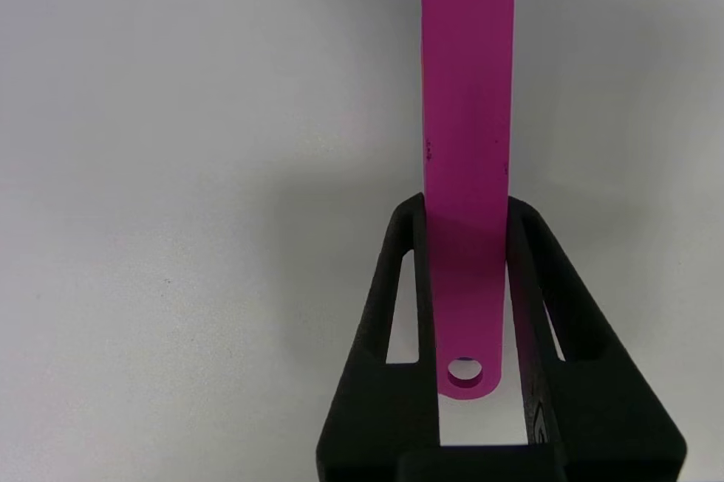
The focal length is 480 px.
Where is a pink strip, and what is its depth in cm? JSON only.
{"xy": [466, 117], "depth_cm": 10.3}
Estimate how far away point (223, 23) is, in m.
0.13
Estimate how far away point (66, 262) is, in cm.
13.3
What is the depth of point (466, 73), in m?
0.10
